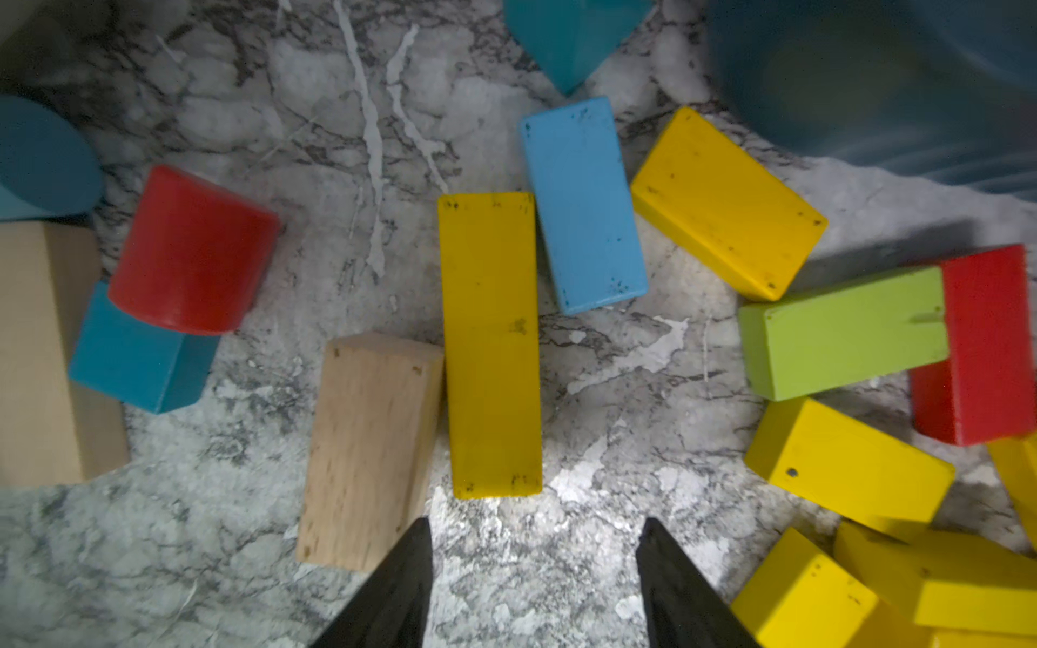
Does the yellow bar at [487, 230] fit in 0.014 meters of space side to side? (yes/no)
no
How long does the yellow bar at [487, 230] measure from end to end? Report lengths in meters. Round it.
It's 0.09 meters long.
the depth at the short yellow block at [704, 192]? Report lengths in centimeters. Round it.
Around 11 centimeters.
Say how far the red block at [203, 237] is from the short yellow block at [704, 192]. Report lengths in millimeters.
approx 140 millimeters
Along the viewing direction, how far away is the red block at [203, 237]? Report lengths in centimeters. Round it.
Looks like 9 centimeters.
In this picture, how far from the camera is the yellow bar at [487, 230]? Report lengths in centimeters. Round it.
Estimated at 11 centimeters.
